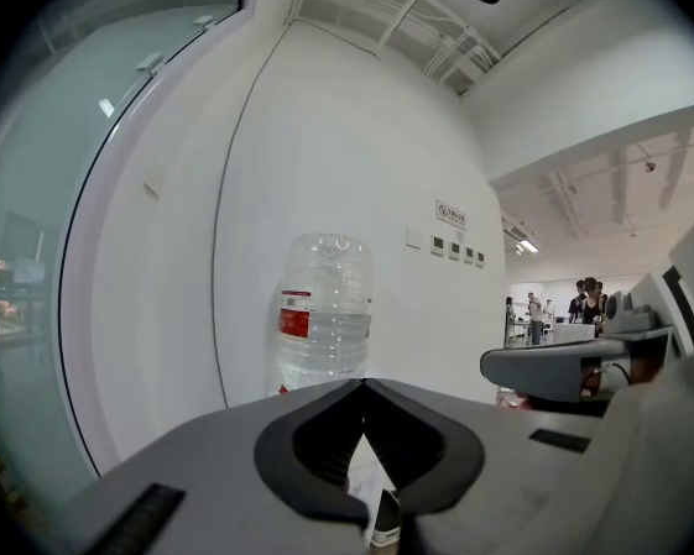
Q1. Need depth of the bottle at x=323, y=313 from the camera. (Unit: centimetres) Return JSON.
A1. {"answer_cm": 42.0}

Q2. Need depth of pixel x=201, y=188 from the camera. (Unit: centimetres) Return JSON.
A2. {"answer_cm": 53.2}

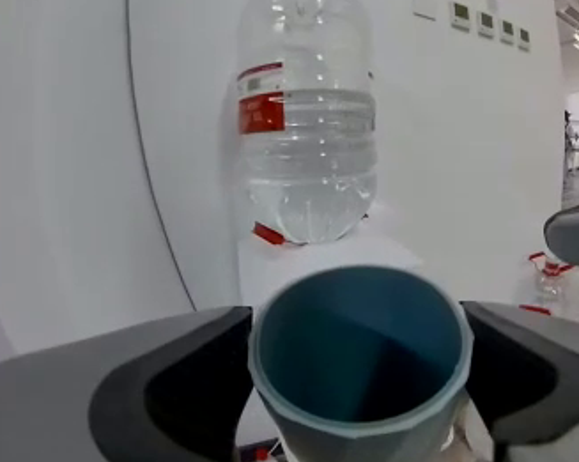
Q3. Need depth of pixel x=578, y=2 from the camera. (Unit: centimetres) Return JSON.
A3. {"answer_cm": 173.4}

Q4. Need depth of pixel x=316, y=163 from the camera. (Unit: centimetres) Return JSON.
A4. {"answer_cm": 39.5}

